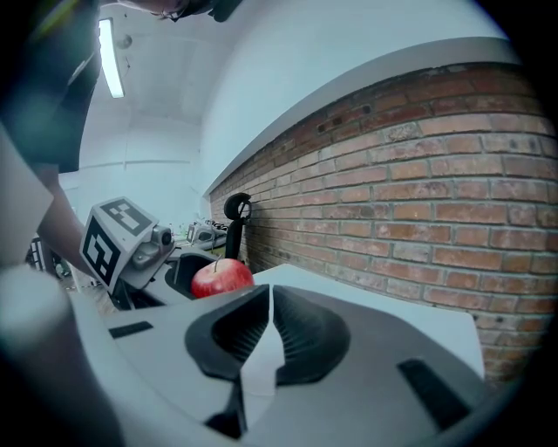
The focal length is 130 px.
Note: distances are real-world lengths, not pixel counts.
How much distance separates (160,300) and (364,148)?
57.4 cm

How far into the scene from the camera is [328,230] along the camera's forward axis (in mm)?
502

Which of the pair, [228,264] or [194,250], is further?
[194,250]

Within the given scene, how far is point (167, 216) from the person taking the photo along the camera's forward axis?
1859 millimetres

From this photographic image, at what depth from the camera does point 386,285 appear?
1.080 ft

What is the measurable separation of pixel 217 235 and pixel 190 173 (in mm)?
1710

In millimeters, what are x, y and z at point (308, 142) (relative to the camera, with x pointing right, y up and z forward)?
(147, 355, 524)

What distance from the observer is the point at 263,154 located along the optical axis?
2.611 feet

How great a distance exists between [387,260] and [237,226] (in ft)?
2.195

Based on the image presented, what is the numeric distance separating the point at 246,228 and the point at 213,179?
0.731m

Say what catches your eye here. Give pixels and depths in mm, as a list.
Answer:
- apple (221, 278): 138 mm

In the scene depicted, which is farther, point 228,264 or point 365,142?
point 365,142

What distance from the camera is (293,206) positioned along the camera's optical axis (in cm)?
64.1

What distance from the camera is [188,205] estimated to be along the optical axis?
2080 mm

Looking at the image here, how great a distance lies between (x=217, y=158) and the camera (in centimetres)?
117.1

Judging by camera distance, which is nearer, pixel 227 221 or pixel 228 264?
pixel 228 264

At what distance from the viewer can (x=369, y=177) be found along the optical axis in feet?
1.172

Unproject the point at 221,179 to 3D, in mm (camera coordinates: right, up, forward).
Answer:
(-575, 472, 1342)
